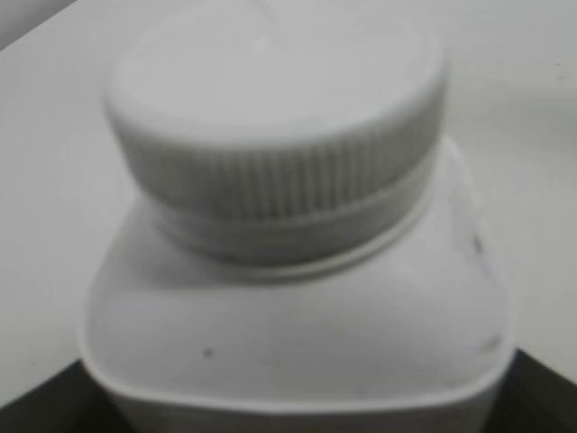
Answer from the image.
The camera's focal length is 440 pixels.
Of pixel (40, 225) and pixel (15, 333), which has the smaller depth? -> pixel (15, 333)
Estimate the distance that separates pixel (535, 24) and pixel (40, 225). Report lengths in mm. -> roughly 341 mm
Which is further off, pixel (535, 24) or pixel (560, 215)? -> pixel (535, 24)
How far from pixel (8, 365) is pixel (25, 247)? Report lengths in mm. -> roughly 59 mm
